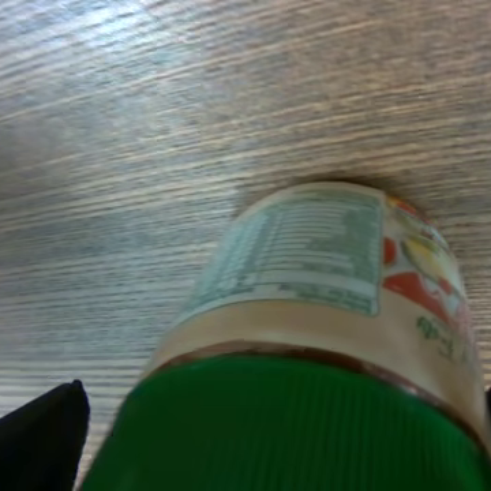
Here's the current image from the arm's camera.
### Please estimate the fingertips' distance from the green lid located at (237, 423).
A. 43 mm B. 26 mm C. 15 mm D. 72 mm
A

